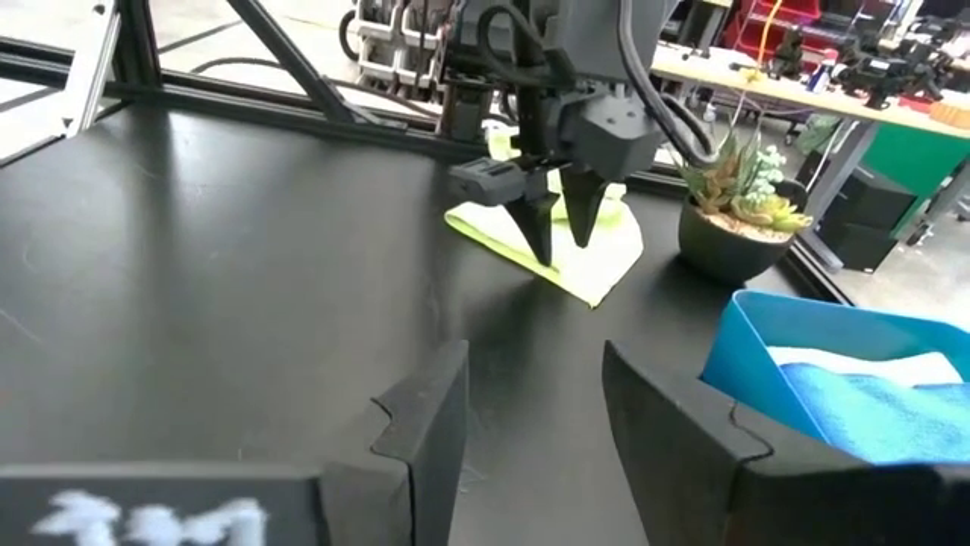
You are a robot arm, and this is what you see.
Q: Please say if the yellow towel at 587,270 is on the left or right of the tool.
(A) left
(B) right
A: (B) right
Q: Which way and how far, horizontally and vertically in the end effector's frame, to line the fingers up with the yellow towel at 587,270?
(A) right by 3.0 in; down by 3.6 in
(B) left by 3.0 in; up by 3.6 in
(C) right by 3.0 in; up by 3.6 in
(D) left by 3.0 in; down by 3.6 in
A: (A) right by 3.0 in; down by 3.6 in
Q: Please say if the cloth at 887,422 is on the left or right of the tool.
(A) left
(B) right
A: (B) right
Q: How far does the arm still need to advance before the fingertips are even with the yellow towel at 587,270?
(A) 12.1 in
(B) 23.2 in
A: (A) 12.1 in
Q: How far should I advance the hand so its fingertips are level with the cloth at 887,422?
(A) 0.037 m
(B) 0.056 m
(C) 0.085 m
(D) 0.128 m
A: (D) 0.128 m
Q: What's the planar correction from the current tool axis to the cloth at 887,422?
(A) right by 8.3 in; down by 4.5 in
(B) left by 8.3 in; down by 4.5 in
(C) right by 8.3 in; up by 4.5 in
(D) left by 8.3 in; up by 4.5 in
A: (A) right by 8.3 in; down by 4.5 in
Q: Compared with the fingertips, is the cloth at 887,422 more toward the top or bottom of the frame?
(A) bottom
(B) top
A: (A) bottom
